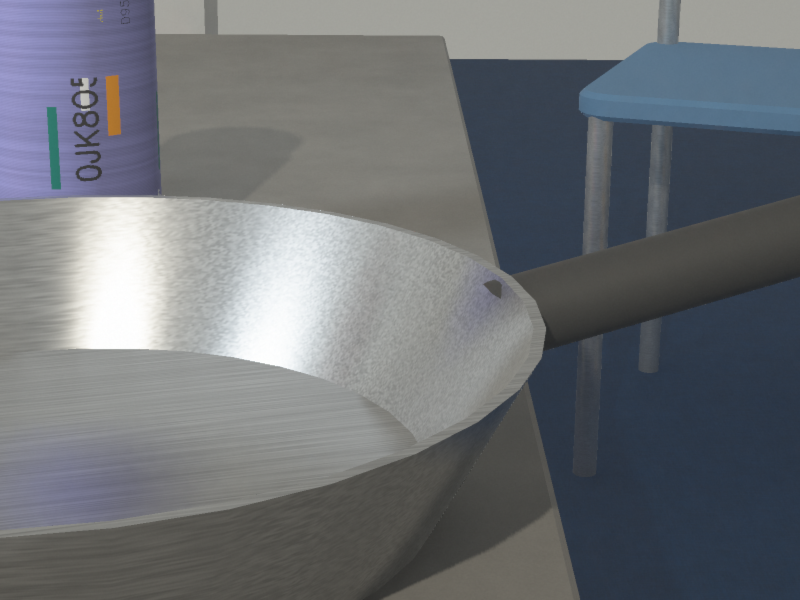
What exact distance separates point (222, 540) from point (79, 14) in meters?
0.283

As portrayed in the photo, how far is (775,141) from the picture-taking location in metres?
3.732

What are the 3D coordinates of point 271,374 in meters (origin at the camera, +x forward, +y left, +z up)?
(0.469, 0.037, -0.022)

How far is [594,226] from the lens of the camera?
1829 mm

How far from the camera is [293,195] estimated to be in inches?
27.26

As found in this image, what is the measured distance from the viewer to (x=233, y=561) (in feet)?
0.984

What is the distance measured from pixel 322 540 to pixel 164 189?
0.410m

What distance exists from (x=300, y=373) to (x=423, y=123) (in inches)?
15.33

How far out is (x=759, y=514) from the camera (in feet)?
5.999

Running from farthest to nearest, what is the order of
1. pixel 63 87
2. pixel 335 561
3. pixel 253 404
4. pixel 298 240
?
1. pixel 63 87
2. pixel 298 240
3. pixel 253 404
4. pixel 335 561

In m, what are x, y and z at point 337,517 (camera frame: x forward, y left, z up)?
(0.309, 0.012, -0.042)

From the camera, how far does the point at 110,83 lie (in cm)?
54.1

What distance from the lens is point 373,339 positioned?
0.457m

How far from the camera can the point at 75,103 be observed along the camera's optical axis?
1.764ft

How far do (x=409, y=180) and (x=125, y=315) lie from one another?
252 millimetres

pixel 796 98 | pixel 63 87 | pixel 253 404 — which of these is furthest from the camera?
pixel 796 98

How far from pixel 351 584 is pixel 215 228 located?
184mm

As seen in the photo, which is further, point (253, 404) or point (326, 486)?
point (253, 404)

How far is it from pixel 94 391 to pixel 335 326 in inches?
2.79

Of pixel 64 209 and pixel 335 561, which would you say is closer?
pixel 335 561

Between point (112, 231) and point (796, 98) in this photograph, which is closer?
point (112, 231)

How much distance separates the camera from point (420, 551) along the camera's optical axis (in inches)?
14.72

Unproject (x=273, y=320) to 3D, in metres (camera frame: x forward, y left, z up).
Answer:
(0.480, 0.038, -0.006)
